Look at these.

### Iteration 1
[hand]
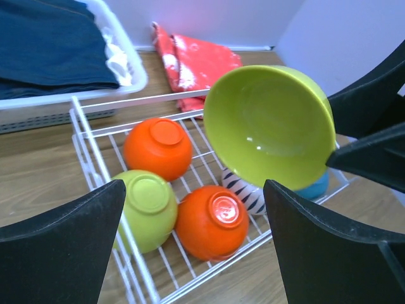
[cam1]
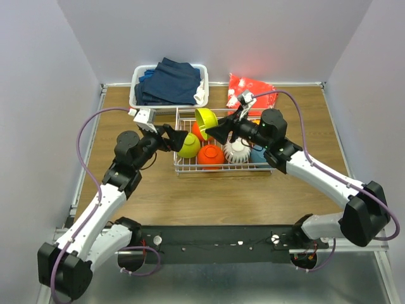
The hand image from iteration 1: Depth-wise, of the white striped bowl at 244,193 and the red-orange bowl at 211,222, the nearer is the red-orange bowl.

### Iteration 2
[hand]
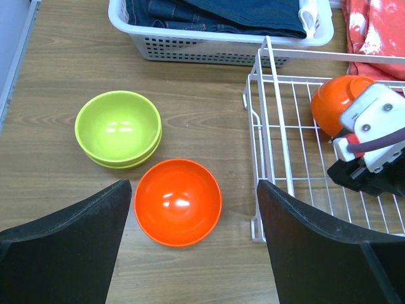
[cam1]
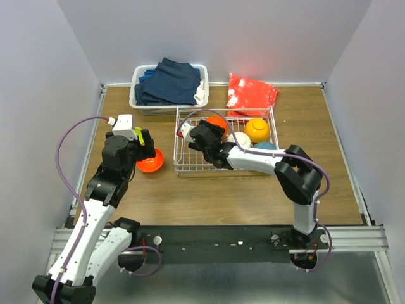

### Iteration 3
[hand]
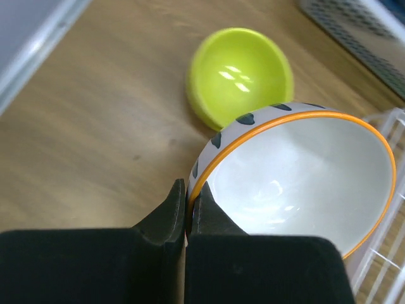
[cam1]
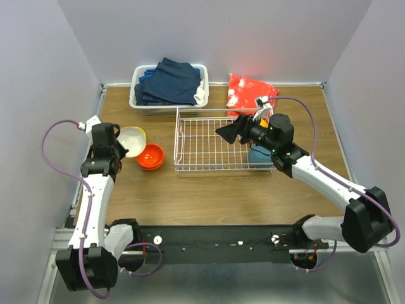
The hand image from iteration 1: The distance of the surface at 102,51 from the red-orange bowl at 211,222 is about 12.3 inches.
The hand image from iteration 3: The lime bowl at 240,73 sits 11.3 inches from the camera.
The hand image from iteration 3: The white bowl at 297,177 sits 6.7 inches from the camera.
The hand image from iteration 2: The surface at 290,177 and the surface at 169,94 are 10.6 inches apart.
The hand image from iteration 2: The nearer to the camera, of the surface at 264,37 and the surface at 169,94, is the surface at 264,37.
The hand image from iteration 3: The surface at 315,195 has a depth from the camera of 6.6 inches.
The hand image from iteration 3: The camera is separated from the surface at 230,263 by 1.2 inches.
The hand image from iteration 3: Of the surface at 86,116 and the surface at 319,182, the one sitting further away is the surface at 86,116.
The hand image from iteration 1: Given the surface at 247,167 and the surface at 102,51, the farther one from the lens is the surface at 102,51.
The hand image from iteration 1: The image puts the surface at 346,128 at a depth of 9.5 inches.
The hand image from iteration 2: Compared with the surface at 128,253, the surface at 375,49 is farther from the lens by 4.2 inches.
